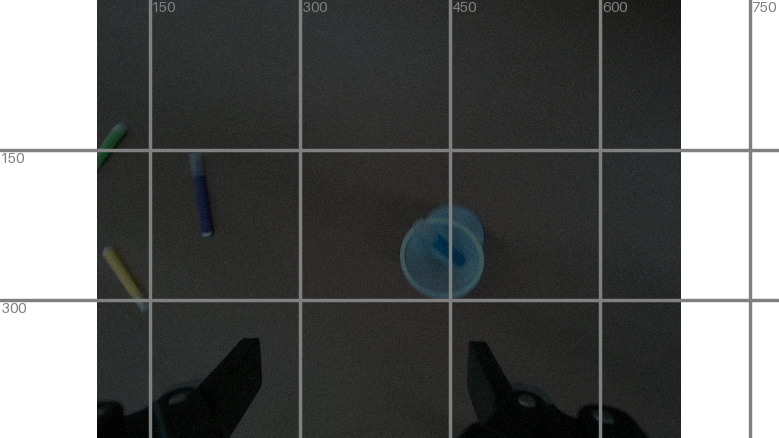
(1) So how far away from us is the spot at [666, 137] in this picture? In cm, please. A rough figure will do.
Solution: Looks like 38 centimeters.
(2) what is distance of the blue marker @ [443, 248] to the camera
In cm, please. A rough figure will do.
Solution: Looks like 41 centimeters.
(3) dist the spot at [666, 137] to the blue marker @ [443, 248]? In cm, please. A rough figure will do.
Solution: Close to 27 centimeters.
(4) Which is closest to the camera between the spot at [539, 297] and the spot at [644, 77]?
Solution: I'd say the spot at [644, 77].
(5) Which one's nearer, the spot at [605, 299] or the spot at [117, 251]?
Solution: The spot at [605, 299] is the nearer one.
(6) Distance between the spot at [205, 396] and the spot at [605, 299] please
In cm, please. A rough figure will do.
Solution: approx 45 centimeters
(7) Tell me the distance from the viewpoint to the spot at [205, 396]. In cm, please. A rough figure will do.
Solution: Close to 11 centimeters.
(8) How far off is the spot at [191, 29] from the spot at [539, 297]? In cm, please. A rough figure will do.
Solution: ~61 centimeters
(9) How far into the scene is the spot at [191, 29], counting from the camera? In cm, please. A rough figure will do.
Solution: Roughly 51 centimeters from the viewpoint.
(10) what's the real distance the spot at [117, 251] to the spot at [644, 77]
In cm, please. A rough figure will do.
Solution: About 85 centimeters apart.
